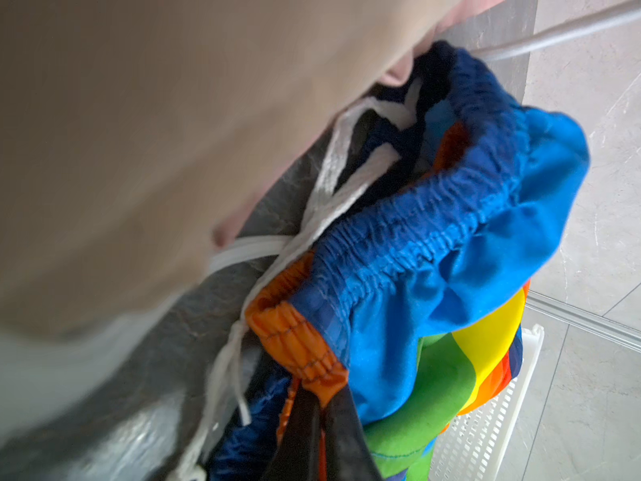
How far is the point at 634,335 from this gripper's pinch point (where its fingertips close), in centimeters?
91.4

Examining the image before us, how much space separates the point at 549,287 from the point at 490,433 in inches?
16.26

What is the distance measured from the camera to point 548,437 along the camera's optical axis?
635mm

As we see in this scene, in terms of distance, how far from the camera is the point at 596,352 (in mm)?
658

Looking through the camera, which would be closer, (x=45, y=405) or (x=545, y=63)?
(x=45, y=405)

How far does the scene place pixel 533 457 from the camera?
2.074 feet

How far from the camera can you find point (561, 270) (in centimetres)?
59.3

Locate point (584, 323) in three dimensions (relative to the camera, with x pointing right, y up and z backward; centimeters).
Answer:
(66.8, -19.6, -67.8)

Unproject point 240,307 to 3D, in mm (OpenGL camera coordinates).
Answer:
(-25, -20, -86)

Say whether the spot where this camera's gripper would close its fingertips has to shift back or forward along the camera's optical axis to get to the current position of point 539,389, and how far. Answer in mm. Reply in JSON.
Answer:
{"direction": "forward", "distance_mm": 580}

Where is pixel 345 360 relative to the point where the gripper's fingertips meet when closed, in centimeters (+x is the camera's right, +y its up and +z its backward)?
(0.8, 1.2, 1.0)

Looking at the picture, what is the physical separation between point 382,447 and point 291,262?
3.29 inches

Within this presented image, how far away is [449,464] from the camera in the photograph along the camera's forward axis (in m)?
0.485

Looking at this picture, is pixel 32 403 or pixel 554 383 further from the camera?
pixel 554 383

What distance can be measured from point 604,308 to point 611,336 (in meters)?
0.083

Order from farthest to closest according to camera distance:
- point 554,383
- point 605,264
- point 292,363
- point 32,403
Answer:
point 554,383, point 605,264, point 292,363, point 32,403

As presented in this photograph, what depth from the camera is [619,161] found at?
34.6 centimetres

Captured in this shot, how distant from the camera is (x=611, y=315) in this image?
0.630 meters

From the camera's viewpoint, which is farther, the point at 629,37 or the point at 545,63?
the point at 545,63

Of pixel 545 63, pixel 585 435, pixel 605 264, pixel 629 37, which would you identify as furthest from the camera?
pixel 585 435

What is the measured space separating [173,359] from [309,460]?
4.2cm

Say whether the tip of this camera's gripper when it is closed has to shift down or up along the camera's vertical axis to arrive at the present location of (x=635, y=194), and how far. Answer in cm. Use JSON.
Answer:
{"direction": "up", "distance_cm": 10.8}

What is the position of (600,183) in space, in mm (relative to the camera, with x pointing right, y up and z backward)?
(411, 78, -385)

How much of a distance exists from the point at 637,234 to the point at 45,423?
66.7 centimetres

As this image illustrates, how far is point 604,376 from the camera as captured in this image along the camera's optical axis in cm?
63.5

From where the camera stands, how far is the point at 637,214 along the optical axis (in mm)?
392
